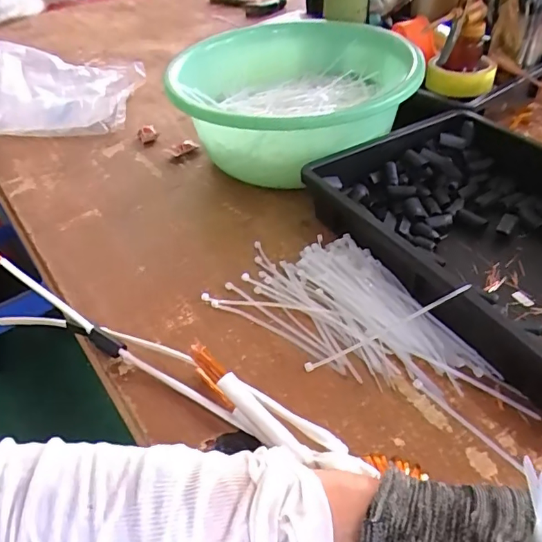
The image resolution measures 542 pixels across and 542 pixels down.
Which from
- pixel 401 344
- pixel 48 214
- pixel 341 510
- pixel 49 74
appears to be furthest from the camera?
pixel 49 74

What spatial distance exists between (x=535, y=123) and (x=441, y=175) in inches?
9.00

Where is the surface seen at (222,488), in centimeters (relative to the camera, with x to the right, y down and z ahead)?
(-2.4, 10.7, 24.3)

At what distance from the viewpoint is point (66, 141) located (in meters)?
0.73

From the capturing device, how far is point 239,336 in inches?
17.40

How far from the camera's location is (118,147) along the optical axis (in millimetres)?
724

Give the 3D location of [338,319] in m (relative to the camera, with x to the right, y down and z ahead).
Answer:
(0.061, 0.043, 0.437)

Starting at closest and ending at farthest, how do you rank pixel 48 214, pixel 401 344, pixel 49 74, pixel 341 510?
1. pixel 341 510
2. pixel 401 344
3. pixel 48 214
4. pixel 49 74

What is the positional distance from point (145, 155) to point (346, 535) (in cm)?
59.1

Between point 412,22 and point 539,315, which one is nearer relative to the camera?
point 539,315

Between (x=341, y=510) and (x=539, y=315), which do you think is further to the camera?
(x=539, y=315)

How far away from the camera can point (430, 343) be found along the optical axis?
412mm

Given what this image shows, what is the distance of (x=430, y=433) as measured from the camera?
36.8 cm

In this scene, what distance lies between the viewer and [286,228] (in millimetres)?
558

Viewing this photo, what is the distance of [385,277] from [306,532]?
27.9 centimetres

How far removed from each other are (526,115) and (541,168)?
0.20m

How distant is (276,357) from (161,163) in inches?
14.80

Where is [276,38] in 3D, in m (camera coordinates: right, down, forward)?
(0.008, -0.345, 0.728)

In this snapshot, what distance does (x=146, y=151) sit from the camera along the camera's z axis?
27.60 inches

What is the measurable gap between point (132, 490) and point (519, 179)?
54.0 cm

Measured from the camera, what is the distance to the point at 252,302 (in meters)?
0.47

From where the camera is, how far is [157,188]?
0.65 m

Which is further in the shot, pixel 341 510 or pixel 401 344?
pixel 401 344
